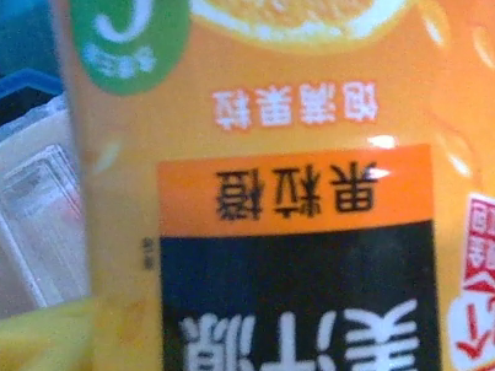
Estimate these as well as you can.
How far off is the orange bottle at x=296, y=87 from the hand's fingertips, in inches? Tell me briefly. Straight-line range from the fingertips to the orange bottle at x=296, y=87: 2.1 in.
